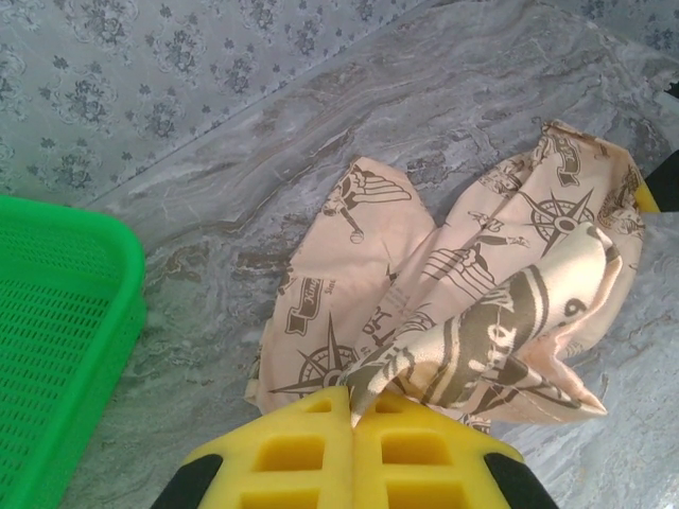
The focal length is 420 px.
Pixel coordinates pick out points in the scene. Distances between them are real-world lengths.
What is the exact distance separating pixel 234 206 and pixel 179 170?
95 millimetres

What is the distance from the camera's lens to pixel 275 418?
75 millimetres

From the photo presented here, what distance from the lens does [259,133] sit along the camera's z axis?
53.7 centimetres

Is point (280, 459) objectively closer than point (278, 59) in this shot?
Yes

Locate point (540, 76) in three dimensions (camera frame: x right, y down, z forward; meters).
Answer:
(0.271, -0.247, 0.571)

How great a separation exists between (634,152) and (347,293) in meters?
0.395

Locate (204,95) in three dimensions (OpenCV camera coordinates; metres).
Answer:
(-0.178, -0.202, 0.525)

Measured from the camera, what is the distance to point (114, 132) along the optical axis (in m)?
0.474

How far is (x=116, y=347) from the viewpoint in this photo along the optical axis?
0.336m

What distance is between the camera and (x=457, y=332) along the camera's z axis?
81 mm

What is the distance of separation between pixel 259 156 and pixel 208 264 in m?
0.156

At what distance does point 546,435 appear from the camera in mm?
353

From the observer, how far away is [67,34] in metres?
0.383

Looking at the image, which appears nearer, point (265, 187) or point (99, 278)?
point (99, 278)

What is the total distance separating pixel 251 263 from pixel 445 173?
9.76 inches

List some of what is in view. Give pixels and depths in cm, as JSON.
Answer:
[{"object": "green basket", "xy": [64, 318], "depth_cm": 41.2}]

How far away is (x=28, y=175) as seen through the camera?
1.442 ft

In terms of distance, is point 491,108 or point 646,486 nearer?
point 646,486
